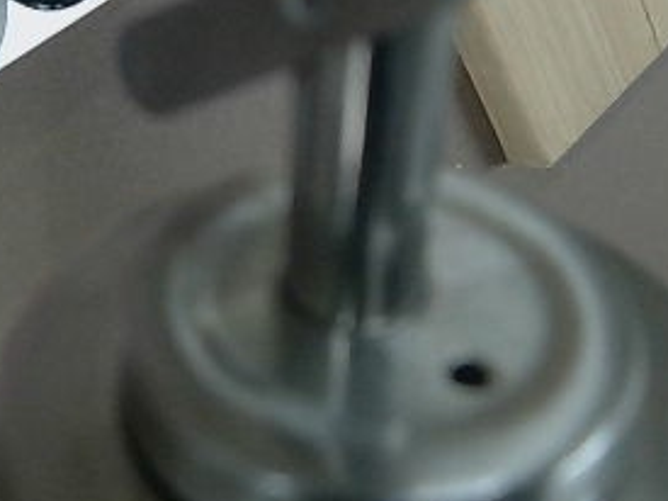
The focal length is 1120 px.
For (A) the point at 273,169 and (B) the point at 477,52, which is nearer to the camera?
(A) the point at 273,169

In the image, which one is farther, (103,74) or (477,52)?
(477,52)

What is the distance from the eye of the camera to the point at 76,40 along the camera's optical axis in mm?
267

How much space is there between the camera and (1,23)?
0.216m

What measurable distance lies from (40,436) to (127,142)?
16.6cm

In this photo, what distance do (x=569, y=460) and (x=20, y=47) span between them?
0.164 metres

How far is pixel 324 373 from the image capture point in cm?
12.0

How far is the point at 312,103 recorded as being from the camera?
0.373 feet

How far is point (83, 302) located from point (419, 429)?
47mm

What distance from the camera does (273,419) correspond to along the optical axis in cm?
11.5

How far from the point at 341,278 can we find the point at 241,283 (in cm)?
1.4

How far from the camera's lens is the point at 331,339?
124 mm

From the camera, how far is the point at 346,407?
4.58 inches

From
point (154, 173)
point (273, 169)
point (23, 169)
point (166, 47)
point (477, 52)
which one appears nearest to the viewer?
point (166, 47)

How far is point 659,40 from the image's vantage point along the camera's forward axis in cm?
38.3

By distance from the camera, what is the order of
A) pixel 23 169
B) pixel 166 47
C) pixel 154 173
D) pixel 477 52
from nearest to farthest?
pixel 166 47 → pixel 23 169 → pixel 154 173 → pixel 477 52

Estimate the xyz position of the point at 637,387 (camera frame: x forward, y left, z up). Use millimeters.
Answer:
(128, -32, -15)

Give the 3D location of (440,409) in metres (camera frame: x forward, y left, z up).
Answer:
(0.117, -0.011, -0.016)

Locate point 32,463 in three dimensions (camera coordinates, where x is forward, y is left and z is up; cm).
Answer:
(12.1, 3.3, -2.3)

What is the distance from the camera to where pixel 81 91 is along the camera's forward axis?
270 millimetres

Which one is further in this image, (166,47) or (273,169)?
(273,169)
